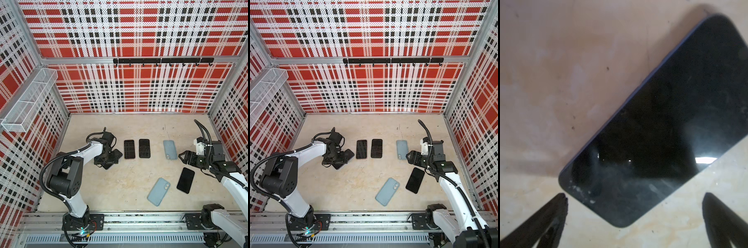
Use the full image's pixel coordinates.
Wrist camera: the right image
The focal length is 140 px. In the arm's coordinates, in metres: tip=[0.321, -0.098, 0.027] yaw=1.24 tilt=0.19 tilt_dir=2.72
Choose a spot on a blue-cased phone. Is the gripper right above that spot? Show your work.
Blue-cased phone: at (667, 120)
Going straight down, the gripper lands at: (633, 188)
Gap right in the picture ≈ 0.023 m
Gap up in the picture ≈ 0.051 m
Picture right, in the arm's axes = (cos(yaw), sin(yaw)) = (cos(1.24), sin(1.24)) = (0.325, 0.946)
Picture up, in the arm's axes = (-sin(yaw), cos(yaw)) = (-0.946, 0.325)
Move = gap right * picture right + gap up * picture up = 0.023 * (0.325, 0.946) + 0.051 * (-0.946, 0.325) = (-0.041, 0.038) m
Goal = tip + move = (0.321, -0.098) + (-0.041, 0.038) = (0.280, -0.060) m
Length of the move = sqrt((-0.041)^2 + 0.038^2) = 0.056 m
Lined up (within 0.02 m)? 0.056 >= 0.02, so no
